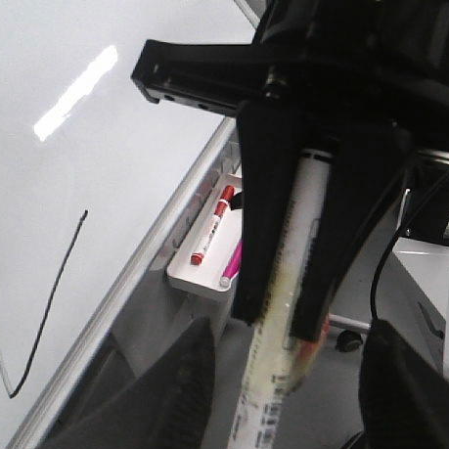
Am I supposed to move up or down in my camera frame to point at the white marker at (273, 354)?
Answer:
Down.
